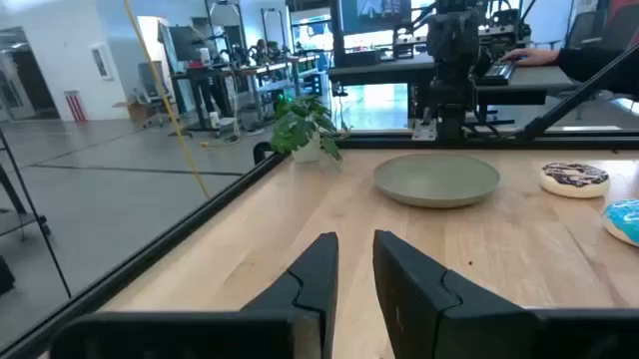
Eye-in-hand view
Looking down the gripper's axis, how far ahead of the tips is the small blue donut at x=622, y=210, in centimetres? 23.5 centimetres.
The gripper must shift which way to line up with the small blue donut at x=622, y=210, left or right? Right, no doubt.
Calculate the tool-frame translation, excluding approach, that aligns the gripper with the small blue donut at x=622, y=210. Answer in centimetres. Move the gripper 33.0 centimetres to the right and 9.8 centimetres down.
